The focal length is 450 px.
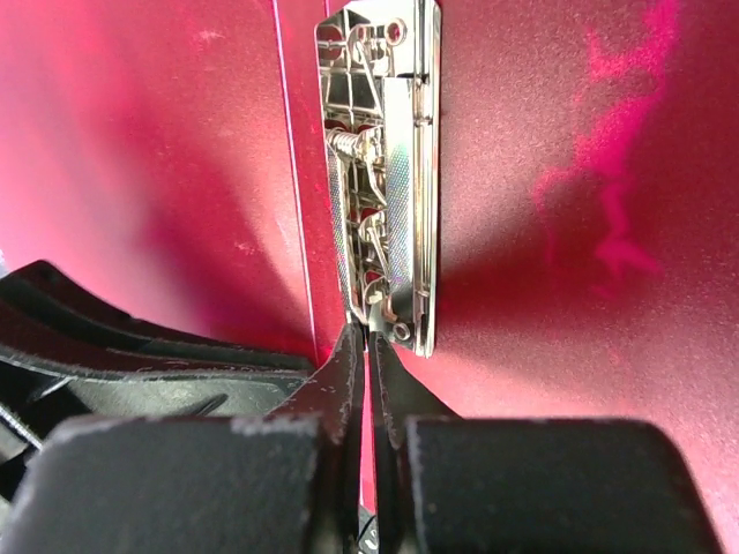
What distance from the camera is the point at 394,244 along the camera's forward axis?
12.9cm

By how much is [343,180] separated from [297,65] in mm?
35

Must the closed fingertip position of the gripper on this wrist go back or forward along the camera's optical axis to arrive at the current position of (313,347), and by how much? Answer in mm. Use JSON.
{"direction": "forward", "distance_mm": 33}

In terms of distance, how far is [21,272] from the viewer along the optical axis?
0.561 feet

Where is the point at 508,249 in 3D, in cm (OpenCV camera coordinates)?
(3.4, -0.8, 11.5)

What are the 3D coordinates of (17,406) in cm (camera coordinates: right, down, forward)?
(-11.4, 4.0, 14.2)

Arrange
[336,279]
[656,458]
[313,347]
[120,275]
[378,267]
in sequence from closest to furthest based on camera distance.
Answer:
[656,458], [378,267], [336,279], [313,347], [120,275]

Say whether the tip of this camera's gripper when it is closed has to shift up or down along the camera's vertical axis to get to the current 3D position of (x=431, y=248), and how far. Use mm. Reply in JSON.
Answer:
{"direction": "up", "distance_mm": 29}

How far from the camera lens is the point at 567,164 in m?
0.098

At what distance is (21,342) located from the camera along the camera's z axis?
5.60 inches

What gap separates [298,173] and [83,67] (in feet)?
0.398

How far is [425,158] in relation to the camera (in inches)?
4.48

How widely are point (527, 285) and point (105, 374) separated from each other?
13.4 cm

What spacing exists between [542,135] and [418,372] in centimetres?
5.9

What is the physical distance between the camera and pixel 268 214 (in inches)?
6.39

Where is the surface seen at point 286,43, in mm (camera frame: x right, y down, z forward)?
(-24, -67, 126)

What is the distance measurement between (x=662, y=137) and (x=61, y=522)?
0.105 m

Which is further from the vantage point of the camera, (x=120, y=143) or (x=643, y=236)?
(x=120, y=143)

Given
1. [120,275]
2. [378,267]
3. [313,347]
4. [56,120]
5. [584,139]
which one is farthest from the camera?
[120,275]

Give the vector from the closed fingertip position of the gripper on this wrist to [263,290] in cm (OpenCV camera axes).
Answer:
(-4.3, -1.6, 3.6)

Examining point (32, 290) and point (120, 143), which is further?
point (120, 143)

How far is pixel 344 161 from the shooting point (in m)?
0.124

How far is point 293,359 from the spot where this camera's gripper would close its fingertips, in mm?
51

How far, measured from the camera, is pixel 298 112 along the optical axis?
0.134m

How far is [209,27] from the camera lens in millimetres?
139

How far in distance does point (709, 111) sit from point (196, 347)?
0.175 m

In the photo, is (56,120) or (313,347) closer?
(313,347)
